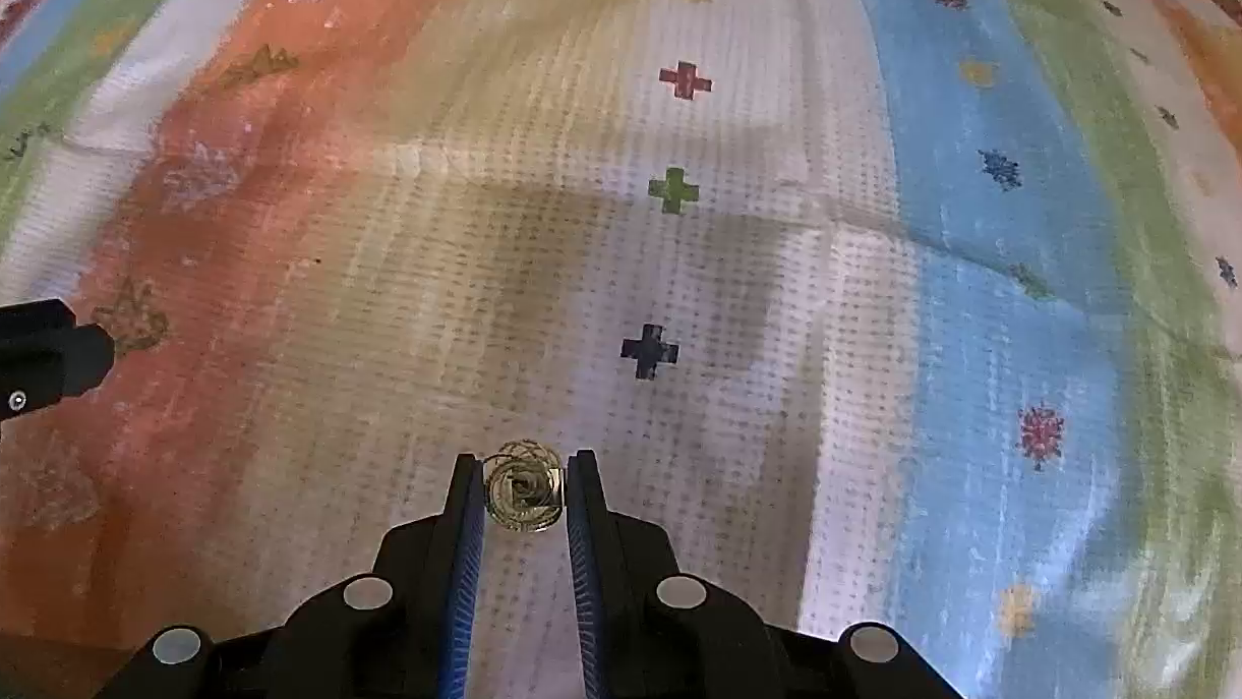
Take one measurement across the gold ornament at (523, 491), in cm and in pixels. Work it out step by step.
Physical span ≈ 1.9 cm
Endpoints: (523, 441), (523, 531)
Span in the image = 531 - 441 = 90 px
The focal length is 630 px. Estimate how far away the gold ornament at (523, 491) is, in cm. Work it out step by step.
Distance = focal length × physical span / span in the image = 630 × 1.9 / 90 = 13.3 cm
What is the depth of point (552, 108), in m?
0.22
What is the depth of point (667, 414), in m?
0.17
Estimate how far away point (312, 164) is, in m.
0.23
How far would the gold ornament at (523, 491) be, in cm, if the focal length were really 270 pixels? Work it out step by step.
Distance = focal length × physical span / span in the image = 270 × 1.9 / 90 = 5.7 cm
